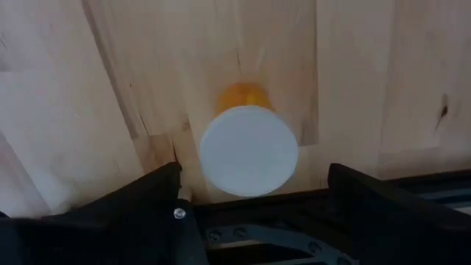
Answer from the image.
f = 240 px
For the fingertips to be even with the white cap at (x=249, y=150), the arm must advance 1.0 centimeters.
